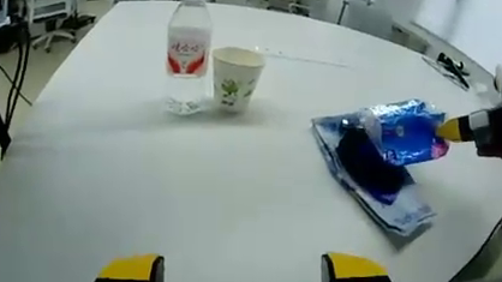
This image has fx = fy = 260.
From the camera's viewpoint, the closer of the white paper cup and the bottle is the bottle.
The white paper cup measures 6 centimeters across.
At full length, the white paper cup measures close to 9 centimeters.
